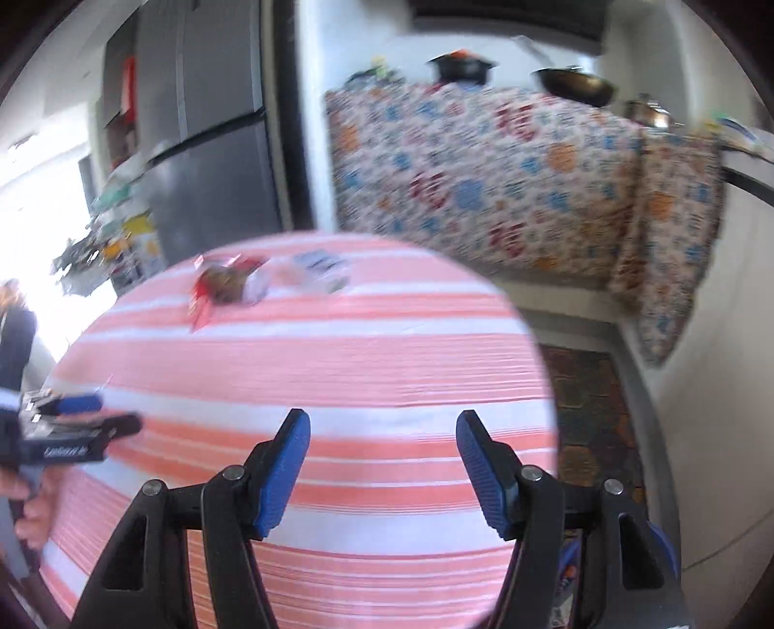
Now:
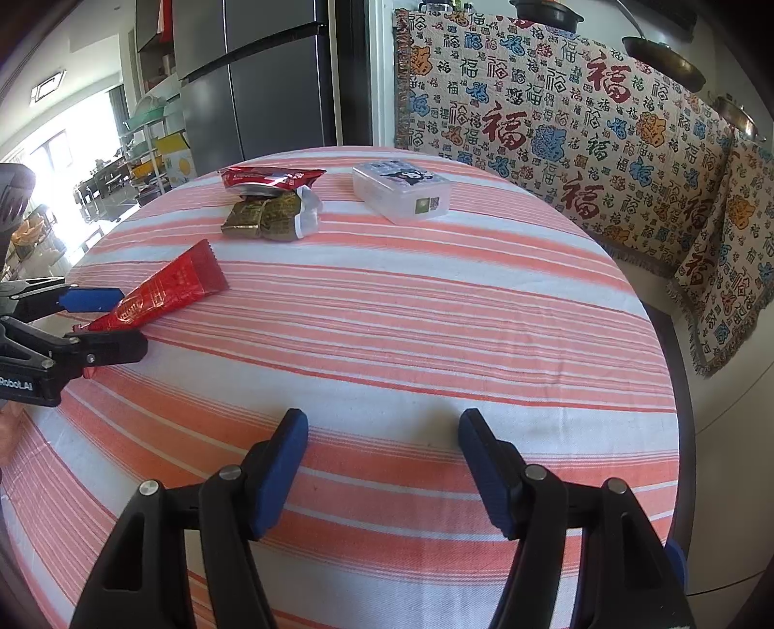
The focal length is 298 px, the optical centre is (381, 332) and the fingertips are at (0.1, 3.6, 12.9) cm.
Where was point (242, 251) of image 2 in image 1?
[210, 330]
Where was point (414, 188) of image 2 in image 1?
[328, 274]
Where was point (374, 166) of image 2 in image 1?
[301, 258]
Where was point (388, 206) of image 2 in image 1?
[311, 288]
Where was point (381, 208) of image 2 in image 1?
[307, 290]
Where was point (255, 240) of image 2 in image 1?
[218, 321]
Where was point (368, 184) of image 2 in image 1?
[296, 273]
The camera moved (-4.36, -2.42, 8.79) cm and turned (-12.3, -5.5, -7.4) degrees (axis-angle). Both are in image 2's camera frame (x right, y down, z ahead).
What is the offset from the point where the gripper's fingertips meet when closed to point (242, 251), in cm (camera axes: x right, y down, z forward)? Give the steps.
In image 1: (210, 330)
Lens distortion: too large to triangulate
Depth ≈ 20.7 cm
Right of the camera ≈ -10.7 cm
Down from the camera ≈ -6.3 cm
From the fingertips = (right, down, depth) − fingertips = (-10.7, -6.3, 20.7) − (0.1, 3.6, 12.9) = (-10.8, -9.9, 7.8) cm
Would the fingertips close on that exact spot? no
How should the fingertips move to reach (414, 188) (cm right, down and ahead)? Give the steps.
In image 1: (328, 274)
Lens distortion: too large to triangulate
Depth ≈ 21.3 cm
Right of the camera ≈ 2.6 cm
Down from the camera ≈ -11.2 cm
From the fingertips = (right, down, depth) − fingertips = (2.6, -11.2, 21.3) − (0.1, 3.6, 12.9) = (2.5, -14.8, 8.4) cm
Would the fingertips close on that exact spot? no
